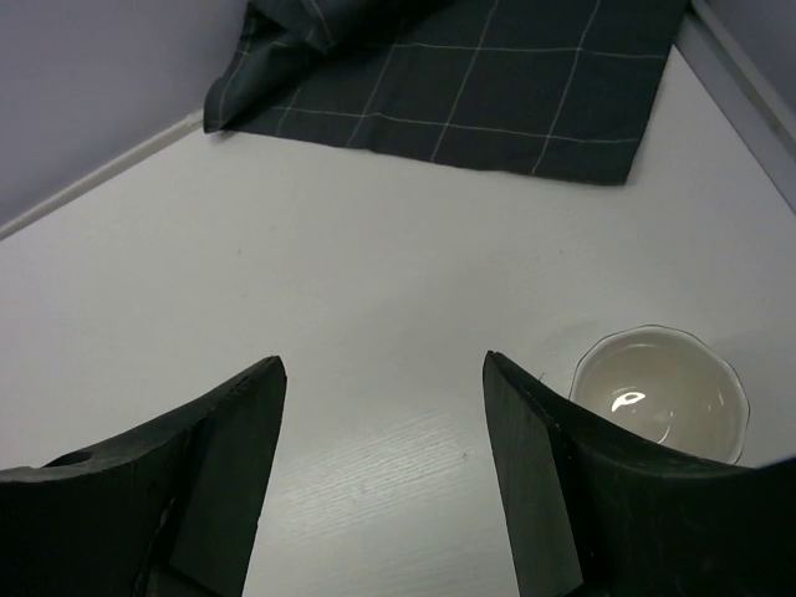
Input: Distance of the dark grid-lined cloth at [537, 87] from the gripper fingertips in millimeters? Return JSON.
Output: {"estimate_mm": 390}
